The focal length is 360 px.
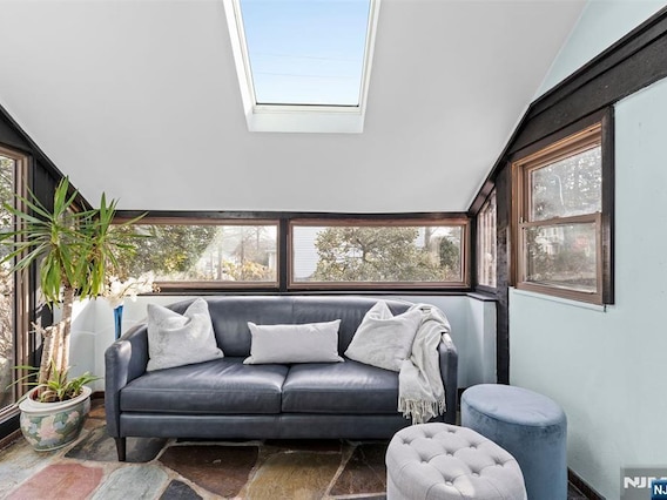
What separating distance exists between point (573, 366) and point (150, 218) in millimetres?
3391

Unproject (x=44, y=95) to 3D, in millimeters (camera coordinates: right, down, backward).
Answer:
(-1886, -1004, -2296)

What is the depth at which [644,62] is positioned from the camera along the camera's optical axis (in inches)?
65.5

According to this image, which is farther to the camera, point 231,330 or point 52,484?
point 231,330

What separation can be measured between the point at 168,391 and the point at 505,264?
2537mm

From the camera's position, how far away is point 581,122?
2.07 m

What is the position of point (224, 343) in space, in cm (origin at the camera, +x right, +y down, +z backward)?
(-87, 74, -287)

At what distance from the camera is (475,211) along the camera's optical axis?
11.2 feet

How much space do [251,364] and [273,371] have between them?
0.23 metres

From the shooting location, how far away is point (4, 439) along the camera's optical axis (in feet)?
7.69

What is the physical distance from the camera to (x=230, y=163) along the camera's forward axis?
9.32 feet

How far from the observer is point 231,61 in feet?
7.21

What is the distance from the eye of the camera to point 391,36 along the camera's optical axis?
2115mm

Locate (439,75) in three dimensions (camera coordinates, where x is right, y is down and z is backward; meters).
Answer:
(0.66, -1.09, -2.31)

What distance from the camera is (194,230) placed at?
11.1 ft

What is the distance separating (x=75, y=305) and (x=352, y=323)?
2.28 m

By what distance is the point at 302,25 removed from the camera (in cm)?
237

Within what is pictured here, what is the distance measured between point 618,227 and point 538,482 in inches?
49.6

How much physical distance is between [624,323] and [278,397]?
6.03 ft

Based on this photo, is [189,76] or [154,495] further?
[189,76]

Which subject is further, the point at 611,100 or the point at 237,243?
the point at 237,243

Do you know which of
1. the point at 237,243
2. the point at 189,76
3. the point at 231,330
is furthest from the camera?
the point at 237,243

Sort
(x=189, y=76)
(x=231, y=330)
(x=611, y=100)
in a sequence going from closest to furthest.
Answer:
(x=611, y=100)
(x=189, y=76)
(x=231, y=330)
